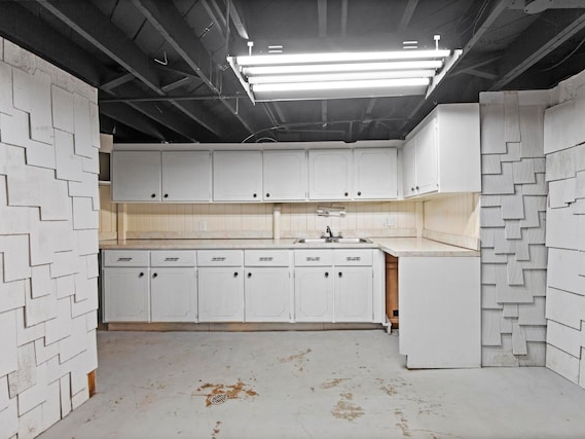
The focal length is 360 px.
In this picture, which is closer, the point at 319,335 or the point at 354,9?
the point at 354,9

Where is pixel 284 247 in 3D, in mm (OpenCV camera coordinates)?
(-81, 288, 3742)

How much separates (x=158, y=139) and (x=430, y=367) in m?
3.83

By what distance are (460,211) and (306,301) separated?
68.3 inches

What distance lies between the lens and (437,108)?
2.77 meters

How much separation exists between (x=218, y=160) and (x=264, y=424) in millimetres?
2861

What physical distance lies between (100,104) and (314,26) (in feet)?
6.70

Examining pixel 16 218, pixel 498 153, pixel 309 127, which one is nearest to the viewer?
pixel 16 218

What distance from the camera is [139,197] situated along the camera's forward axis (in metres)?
4.19

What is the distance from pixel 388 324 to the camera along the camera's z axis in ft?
11.8

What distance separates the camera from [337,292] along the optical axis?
3.71m

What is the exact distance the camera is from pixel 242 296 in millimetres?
3776

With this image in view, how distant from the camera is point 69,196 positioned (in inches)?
90.1

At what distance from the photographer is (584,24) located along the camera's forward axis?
1.83m

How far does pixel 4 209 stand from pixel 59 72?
3.02 ft

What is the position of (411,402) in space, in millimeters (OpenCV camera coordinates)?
(767, 1173, 2278)

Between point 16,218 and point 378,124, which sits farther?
point 378,124

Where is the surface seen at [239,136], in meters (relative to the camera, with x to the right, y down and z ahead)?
(-0.66, -1.04, 4.53)

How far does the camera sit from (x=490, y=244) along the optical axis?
2742 millimetres

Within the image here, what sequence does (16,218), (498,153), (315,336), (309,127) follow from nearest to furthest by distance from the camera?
1. (16,218)
2. (498,153)
3. (315,336)
4. (309,127)

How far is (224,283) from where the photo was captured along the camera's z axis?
3.79m

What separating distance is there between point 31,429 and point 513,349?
3.21m

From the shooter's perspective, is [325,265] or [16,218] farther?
[325,265]
